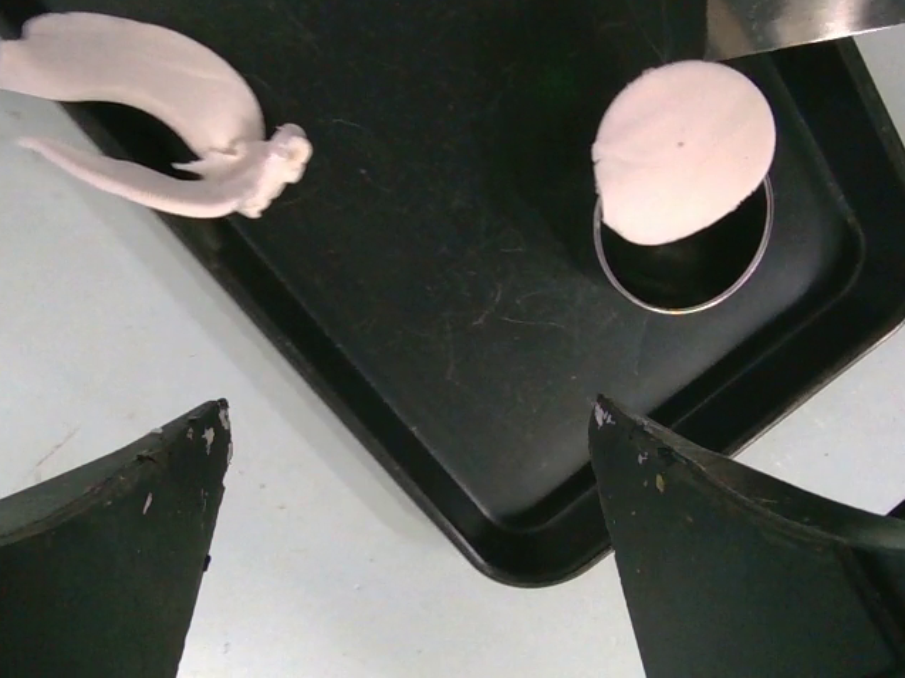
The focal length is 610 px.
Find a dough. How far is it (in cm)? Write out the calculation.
Pixel: (684, 144)
Endpoints: (594, 166), (775, 134)
Size in pixels = sqrt((775 - 594)^2 + (166 - 134)^2) = 184 px
Actual size ≈ 6.5 cm
Distance = focal length * actual size / size in pixels = 610 * 6.5 / 184 = 21.5 cm
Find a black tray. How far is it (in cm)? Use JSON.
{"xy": [408, 273], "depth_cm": 25.1}
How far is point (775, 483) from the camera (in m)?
0.09
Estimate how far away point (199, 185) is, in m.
0.21
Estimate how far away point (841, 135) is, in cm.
25.0
